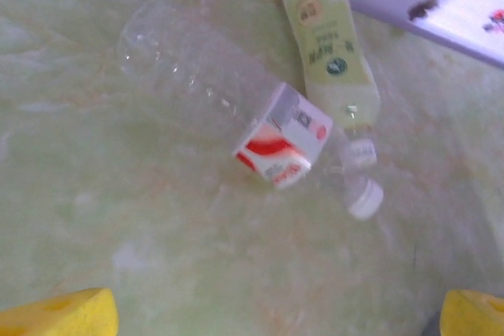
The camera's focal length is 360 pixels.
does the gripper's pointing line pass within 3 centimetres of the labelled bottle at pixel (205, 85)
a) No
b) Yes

a)

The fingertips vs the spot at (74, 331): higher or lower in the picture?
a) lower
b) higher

b)

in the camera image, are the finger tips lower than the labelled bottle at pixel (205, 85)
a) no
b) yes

b)

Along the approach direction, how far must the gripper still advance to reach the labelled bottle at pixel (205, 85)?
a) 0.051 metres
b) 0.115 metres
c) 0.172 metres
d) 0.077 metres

c)

